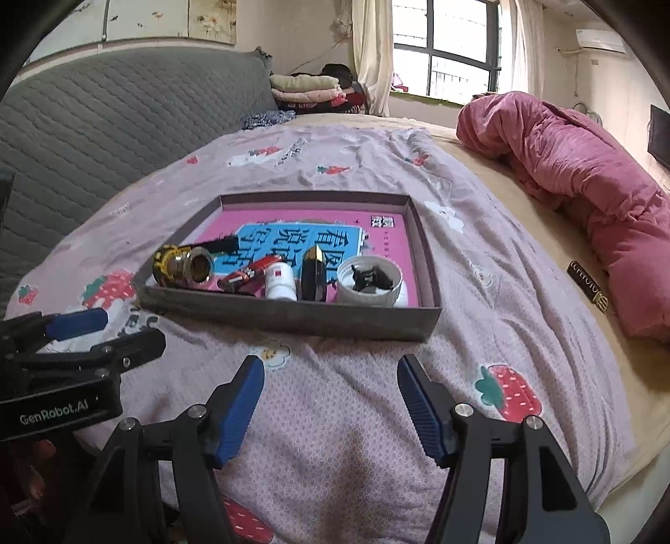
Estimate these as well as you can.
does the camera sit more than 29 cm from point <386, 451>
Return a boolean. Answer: false
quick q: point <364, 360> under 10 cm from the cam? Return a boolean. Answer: false
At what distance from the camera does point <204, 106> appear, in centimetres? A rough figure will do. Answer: 82 cm.
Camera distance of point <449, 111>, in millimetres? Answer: Depth: 2084 mm.
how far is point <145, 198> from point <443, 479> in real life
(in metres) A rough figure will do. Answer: Around 0.70 m.
